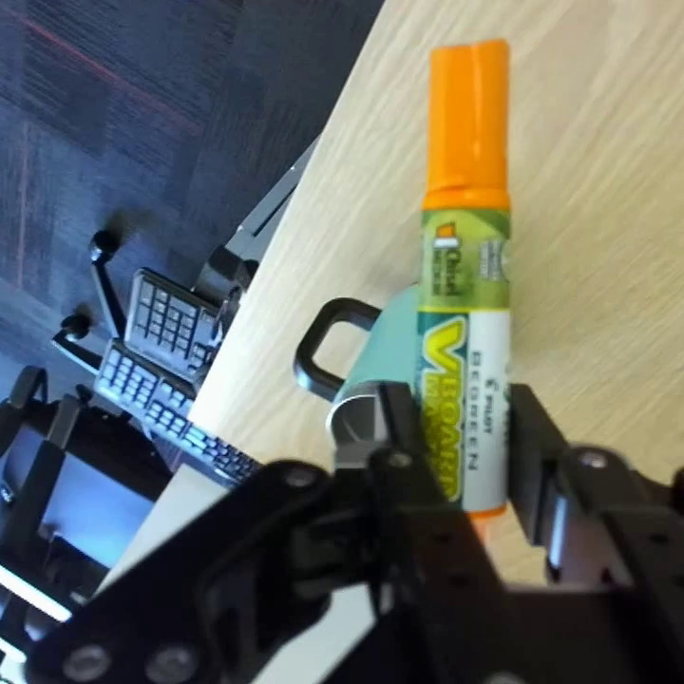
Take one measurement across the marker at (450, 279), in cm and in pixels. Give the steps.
Real size ≈ 1.9 cm
Edge pixels: (419, 279), (507, 281)
Size in the image = √((507 - 419)² + (281 - 279)²) = 88 px
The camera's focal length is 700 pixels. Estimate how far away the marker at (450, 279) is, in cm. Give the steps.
Distance from the camera = focal length · real size / size in the image = 700 · 1.9 / 88 = 15.1 cm
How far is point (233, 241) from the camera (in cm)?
84.4
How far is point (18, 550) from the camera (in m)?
1.196
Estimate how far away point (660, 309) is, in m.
0.412
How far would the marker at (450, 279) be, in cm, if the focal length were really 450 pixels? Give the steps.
Distance from the camera = focal length · real size / size in the image = 450 · 1.9 / 88 = 9.7 cm
